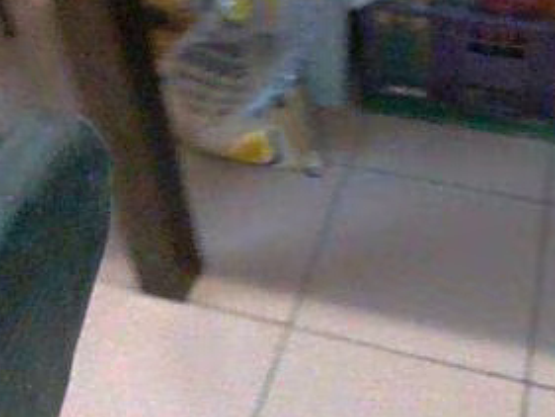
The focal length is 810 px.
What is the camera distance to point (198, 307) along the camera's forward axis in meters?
1.01

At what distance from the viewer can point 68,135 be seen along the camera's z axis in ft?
0.30

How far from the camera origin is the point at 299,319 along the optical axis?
99.0cm

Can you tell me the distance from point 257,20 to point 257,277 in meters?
0.33

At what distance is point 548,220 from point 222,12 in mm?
506

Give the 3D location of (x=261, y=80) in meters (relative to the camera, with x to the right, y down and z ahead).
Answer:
(-0.021, -0.173, 1.080)

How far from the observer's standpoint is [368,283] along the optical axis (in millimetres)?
1016

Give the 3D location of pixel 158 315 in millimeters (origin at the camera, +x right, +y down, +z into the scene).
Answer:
(-143, 127, 1011)

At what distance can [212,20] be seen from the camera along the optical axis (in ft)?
3.38

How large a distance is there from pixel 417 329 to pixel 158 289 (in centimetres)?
31.8

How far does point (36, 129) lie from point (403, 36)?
3.553ft

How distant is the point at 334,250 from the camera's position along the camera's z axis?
105.3cm

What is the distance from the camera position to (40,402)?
83mm

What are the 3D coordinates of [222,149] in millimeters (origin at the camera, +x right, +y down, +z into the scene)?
(-77, -85, 1145)

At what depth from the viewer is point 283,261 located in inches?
41.22

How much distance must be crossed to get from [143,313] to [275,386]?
7.59 inches

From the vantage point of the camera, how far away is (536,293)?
986 mm
